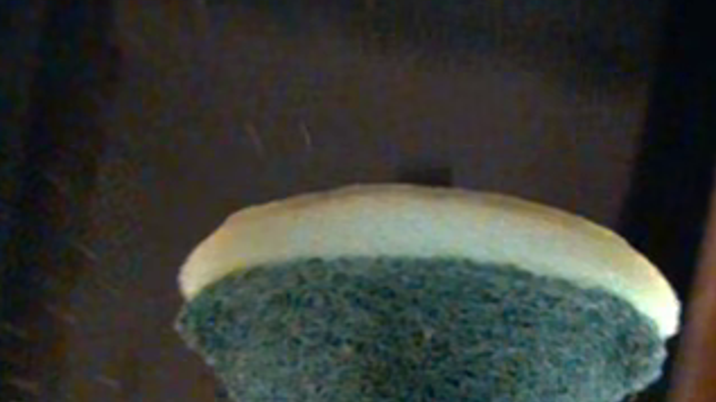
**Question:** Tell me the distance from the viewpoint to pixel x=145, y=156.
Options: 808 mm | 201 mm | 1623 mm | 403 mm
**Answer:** 201 mm

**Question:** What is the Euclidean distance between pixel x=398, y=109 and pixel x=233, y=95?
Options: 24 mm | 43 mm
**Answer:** 43 mm

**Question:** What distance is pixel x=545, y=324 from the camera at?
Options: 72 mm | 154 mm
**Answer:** 72 mm

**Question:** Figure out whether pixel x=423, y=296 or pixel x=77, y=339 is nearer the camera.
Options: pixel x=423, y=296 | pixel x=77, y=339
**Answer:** pixel x=423, y=296

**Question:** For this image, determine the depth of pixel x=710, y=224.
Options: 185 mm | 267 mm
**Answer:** 185 mm

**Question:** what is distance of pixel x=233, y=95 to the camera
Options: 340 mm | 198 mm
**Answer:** 198 mm

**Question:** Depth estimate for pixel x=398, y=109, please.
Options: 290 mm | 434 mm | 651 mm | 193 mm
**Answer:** 193 mm

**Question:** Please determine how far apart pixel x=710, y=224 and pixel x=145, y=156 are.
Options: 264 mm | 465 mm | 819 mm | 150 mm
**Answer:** 150 mm

